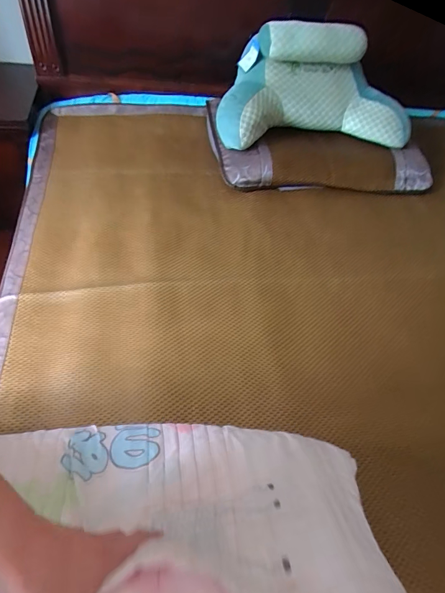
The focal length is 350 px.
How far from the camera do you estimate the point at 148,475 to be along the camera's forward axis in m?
0.472

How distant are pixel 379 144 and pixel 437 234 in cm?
36.2

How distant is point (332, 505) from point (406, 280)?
0.645 meters

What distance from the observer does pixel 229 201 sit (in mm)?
1000

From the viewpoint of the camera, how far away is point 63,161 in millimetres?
1041

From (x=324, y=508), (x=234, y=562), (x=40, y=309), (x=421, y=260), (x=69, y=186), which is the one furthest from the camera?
(x=69, y=186)

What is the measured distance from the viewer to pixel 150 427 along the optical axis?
1.845ft

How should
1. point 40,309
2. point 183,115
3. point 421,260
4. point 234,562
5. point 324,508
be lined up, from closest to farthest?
point 234,562, point 324,508, point 40,309, point 421,260, point 183,115

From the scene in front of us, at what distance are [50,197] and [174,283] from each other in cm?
47.6

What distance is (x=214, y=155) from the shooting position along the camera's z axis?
1.050m

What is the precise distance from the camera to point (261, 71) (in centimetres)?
106.6

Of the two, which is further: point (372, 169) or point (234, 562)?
point (372, 169)

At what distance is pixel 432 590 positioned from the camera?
552mm

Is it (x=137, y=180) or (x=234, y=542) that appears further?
(x=137, y=180)

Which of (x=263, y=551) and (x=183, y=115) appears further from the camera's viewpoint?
(x=183, y=115)

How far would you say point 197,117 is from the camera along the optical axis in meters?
1.236

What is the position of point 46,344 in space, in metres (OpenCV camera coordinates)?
(-0.364, 0.098, 0.721)

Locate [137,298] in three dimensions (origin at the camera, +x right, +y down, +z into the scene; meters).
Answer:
(-0.192, 0.004, 0.789)

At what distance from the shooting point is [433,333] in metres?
0.828

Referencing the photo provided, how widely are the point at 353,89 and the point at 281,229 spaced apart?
1.792 feet

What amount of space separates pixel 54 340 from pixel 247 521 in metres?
0.530

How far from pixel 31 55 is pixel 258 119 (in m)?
0.768

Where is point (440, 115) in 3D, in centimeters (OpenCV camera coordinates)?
(83.5, -69.0, 132.9)
